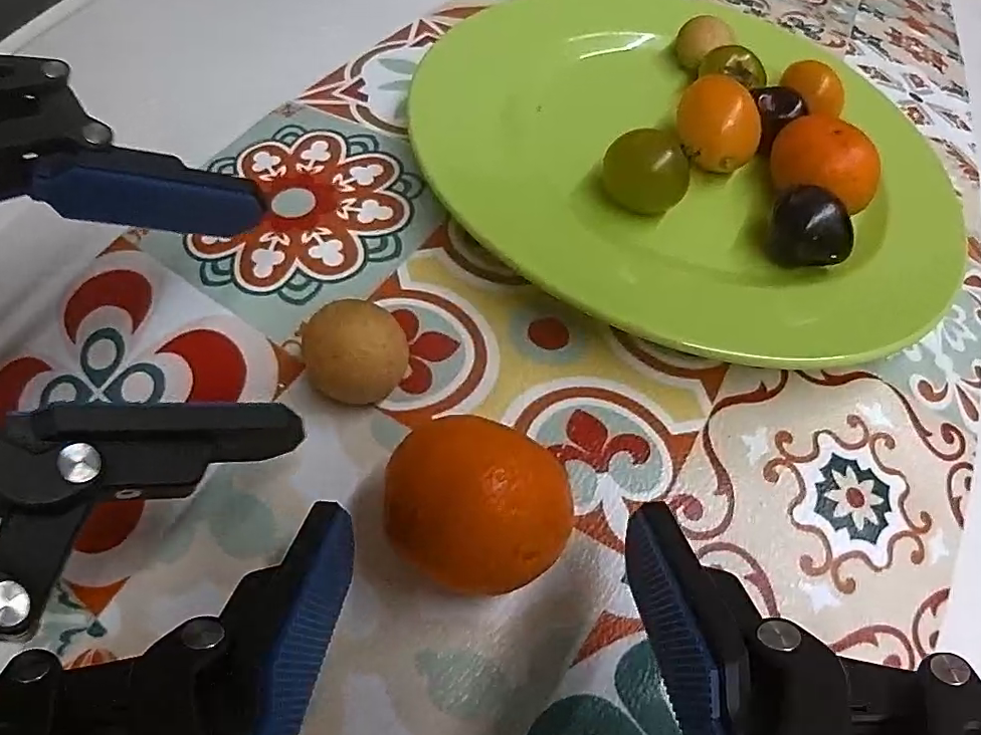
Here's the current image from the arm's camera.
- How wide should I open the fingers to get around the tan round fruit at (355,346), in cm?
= 2.7
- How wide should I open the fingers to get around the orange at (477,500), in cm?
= 3.8
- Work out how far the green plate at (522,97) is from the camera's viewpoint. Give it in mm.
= 225
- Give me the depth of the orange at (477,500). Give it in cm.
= 11.0
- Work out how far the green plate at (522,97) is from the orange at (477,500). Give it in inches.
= 6.7
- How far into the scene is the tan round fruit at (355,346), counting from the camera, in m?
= 0.144
